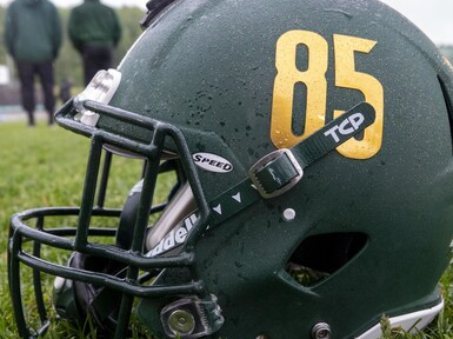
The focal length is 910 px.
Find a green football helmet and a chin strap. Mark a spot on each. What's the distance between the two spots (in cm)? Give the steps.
Green football helmet: at (259, 174), depth: about 60.7 cm
Chin strap: at (290, 164), depth: about 60.7 cm
Offset in the image plane: about 2.2 cm
Depth offset = 60.7 - 60.7 = 0.0 cm
Distance = sqrt(offset in the image plane^2 + depth offset^2) = sqrt(2.2^2 + 0.0^2) = 2.2 cm
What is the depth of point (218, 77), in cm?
62.5
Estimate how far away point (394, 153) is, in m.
0.637
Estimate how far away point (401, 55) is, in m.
0.656
